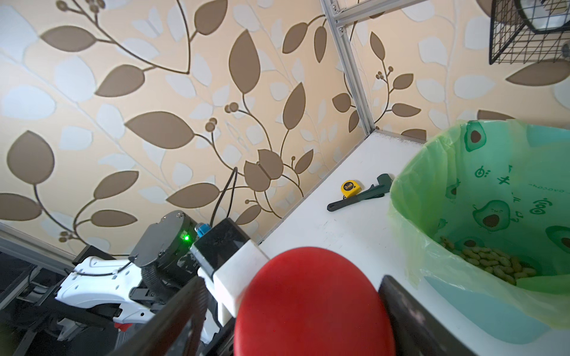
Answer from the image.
Find the depth of the red lid. -> 3.2 inches.
Find the left/right offset of the red lid relative to the tips of the gripper. -> 0.3 inches right.
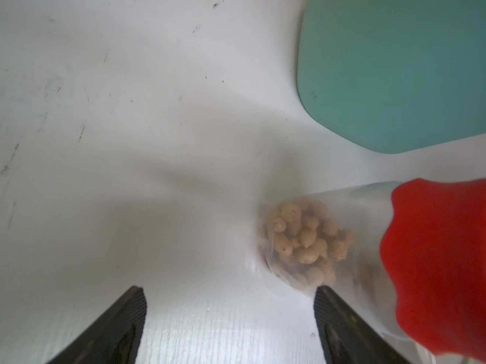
Find the depth of the red lid. -> 2.8 inches.
Find the left/right offset of the mint-green bin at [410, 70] relative to the tips of the gripper. -> 5.0 inches right.
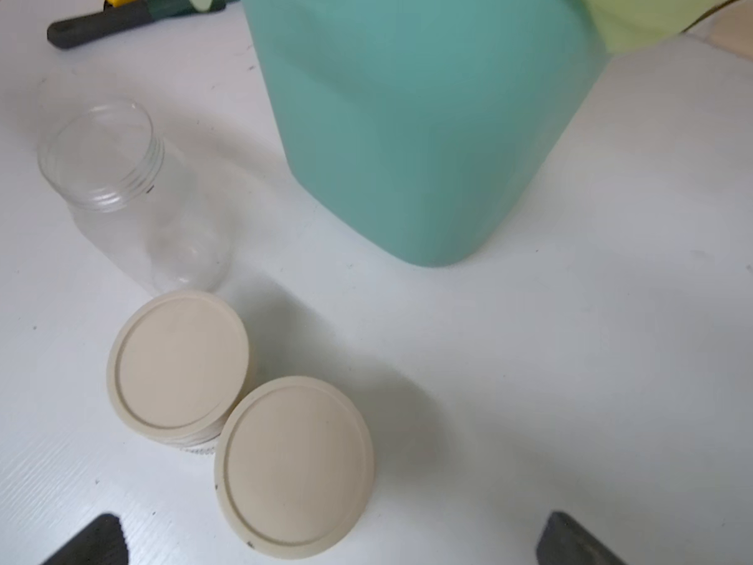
Find the depth of the beige round lid at [293, 449]. -> 8.4 inches.
Find the left/right offset of the beige round lid at [293, 449] relative to the tips of the gripper. -> 0.7 inches left.
